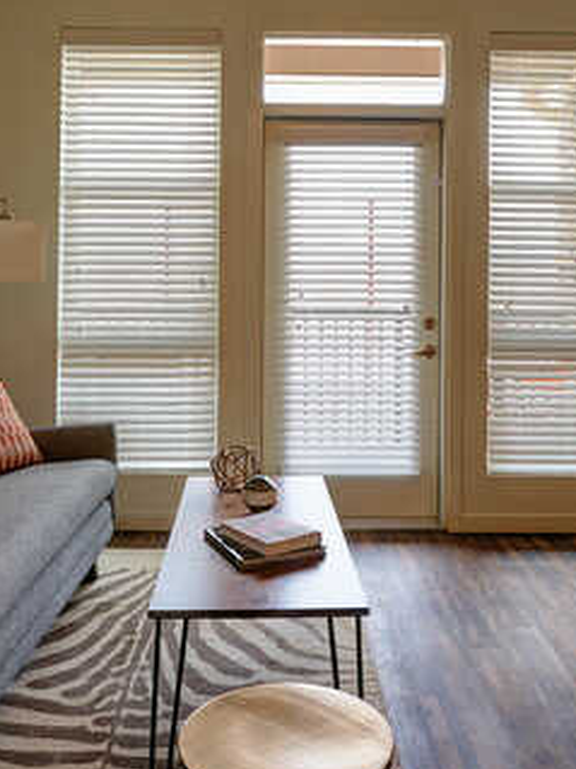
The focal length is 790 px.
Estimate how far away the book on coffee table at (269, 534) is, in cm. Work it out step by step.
Edges: (215, 525), (323, 543)
Actual size ≈ 29.9 cm
Apparent size = √((323 - 215)² + (543 - 525)²) = 109 px
Distance from the camera = focal length × actual size / apparent size = 790 × 29.9 / 109 = 216.7 cm
